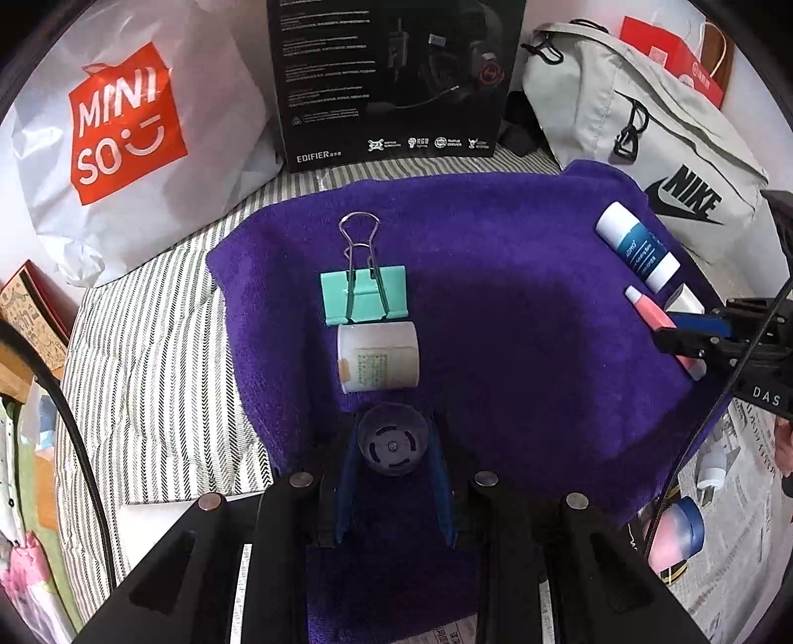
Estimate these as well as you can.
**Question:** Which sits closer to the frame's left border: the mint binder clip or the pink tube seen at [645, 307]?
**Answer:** the mint binder clip

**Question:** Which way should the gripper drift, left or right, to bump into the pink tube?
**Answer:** right

